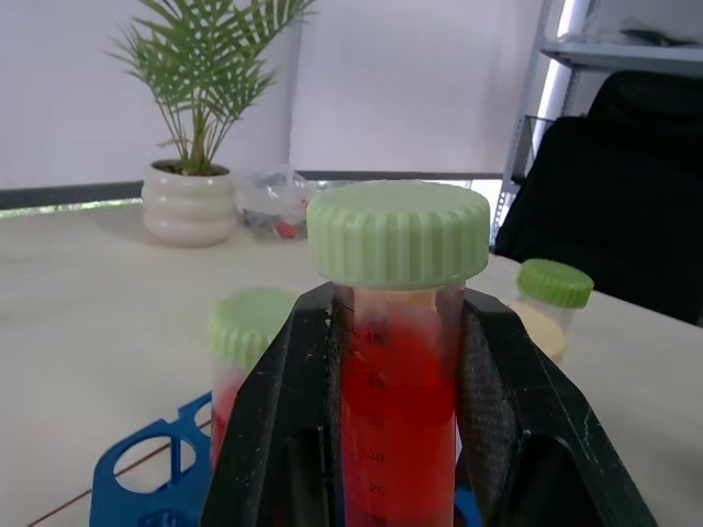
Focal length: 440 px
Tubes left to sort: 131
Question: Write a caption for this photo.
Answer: A robot gripper holds a capped tube of red liquid above a white table, with a potted plant behind it.

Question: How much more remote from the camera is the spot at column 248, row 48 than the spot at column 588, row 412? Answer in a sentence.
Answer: The distance from the camera to the spot at column 248, row 48 minus the distance to the spot at column 588, row 412 comes out to 14.5 inches.

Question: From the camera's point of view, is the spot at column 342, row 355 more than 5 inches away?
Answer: no

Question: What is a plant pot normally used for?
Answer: It holds soil so that a plant can grow in it.

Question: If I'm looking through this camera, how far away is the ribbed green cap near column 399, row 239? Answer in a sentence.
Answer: The estimated depth of the ribbed green cap near column 399, row 239 from the camera is 2.8 inches.

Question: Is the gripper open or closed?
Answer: It is closed around a tube.

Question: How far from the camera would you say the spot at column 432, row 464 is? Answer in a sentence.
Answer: Along the camera's viewing axis, the spot at column 432, row 464 is 3.5 inches out.

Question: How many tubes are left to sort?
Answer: 131 tubes

